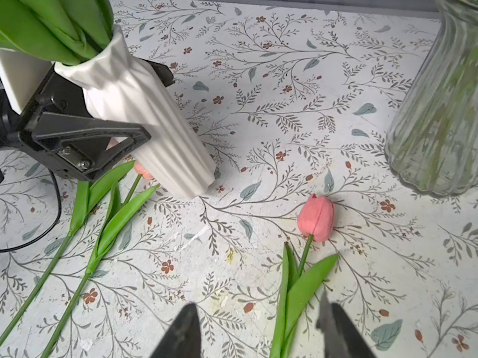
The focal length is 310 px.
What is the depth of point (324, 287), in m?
0.312
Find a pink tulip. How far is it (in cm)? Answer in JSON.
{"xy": [317, 214], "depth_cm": 32.1}
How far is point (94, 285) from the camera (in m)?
0.353
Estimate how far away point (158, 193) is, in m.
0.409
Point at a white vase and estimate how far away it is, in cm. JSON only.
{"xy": [124, 91], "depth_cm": 24.0}
